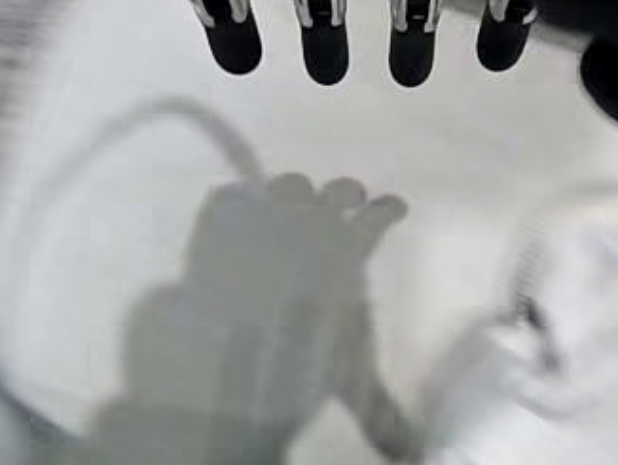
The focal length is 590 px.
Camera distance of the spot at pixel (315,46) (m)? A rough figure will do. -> Approx. 0.17m
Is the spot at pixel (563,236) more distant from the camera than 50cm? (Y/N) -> N
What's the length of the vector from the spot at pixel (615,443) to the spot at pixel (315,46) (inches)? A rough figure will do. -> Approx. 8in
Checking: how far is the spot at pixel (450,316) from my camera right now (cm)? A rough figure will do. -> Approx. 27cm
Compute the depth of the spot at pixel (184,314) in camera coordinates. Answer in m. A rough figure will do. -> Approx. 0.26m
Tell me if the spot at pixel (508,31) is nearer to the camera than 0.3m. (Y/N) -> Y
